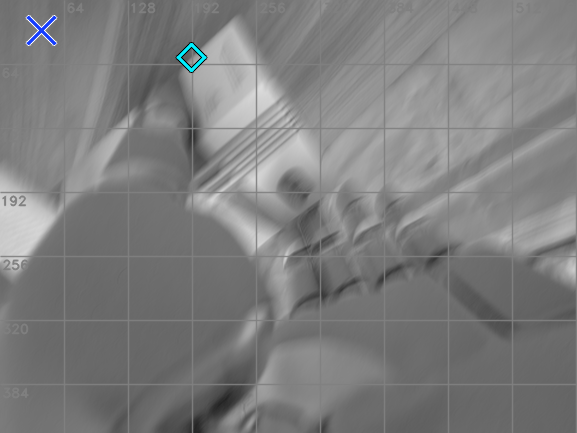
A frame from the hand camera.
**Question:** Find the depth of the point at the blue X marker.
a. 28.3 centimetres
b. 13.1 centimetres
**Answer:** a.

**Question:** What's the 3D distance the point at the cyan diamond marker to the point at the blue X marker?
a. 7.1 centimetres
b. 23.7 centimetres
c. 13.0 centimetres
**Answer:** c.

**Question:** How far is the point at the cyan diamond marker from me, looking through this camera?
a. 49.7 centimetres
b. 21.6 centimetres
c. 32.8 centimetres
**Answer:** c.

